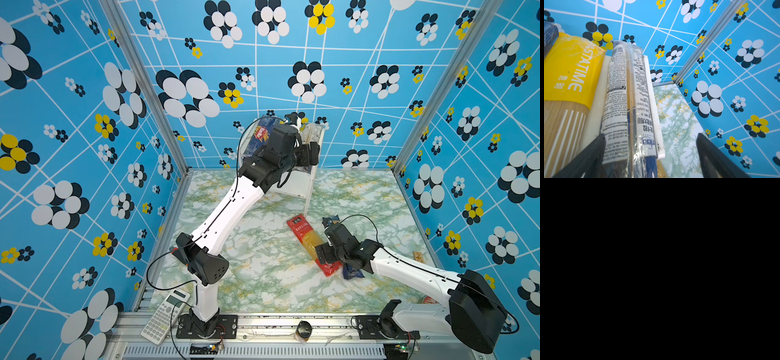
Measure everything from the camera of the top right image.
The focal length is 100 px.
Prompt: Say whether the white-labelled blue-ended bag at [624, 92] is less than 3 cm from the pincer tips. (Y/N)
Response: N

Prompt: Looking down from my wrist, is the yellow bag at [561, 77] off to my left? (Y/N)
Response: Y

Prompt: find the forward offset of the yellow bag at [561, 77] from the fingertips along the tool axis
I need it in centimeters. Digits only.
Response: 6.8

